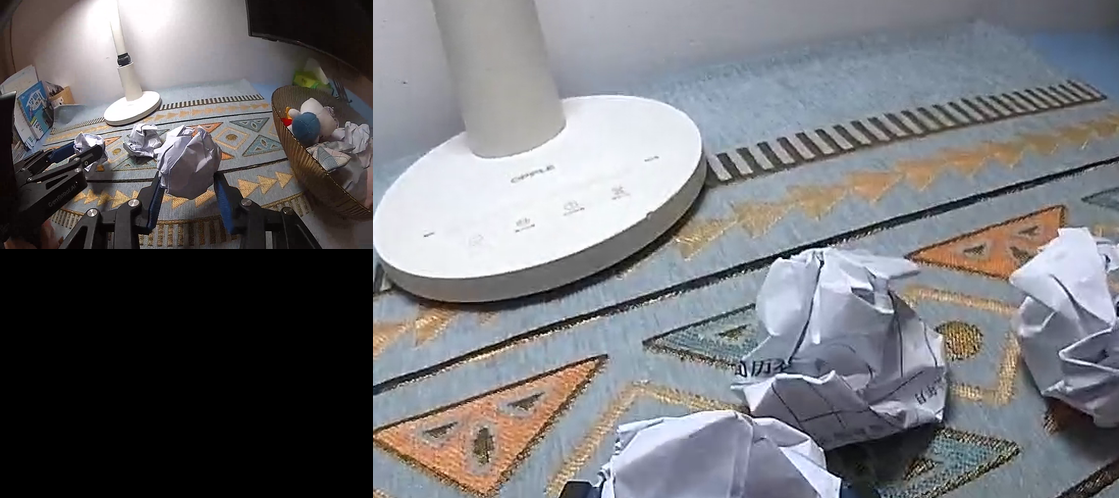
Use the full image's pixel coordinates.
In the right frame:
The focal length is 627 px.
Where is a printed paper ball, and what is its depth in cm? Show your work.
Pixel: (848, 358)
Opposite edges: (811, 249), (862, 442)
Apparent span = sqrt((862 - 811)**2 + (442 - 249)**2) = 200 px
Real span ~ 5.0 cm
Depth = focal length * real span / apparent span = 627 * 5.0 / 200 = 15.7 cm
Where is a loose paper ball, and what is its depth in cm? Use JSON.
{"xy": [1089, 328], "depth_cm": 13.3}
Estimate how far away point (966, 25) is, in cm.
37.9
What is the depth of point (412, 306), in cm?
22.5
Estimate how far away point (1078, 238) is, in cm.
14.8
